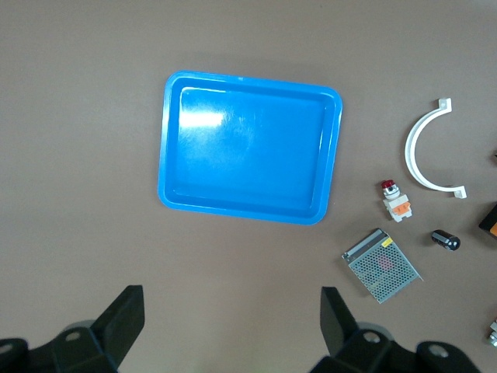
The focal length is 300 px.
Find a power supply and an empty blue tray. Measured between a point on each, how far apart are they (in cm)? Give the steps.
Power supply: pixel (381, 266), depth: about 59.6 cm
Empty blue tray: pixel (250, 147), depth: about 60.2 cm
Offset across the image: about 35.3 cm
Depth offset = 60.2 - 59.6 = 0.6 cm
Straight-line distance = sqrt(offset across the image^2 + depth offset^2) = sqrt(35.3^2 + 0.6^2) = 35.3 cm
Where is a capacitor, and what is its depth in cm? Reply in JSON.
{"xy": [446, 240], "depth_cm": 58.1}
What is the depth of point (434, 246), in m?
0.629
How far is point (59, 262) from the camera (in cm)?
65.0
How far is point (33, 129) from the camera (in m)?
0.606
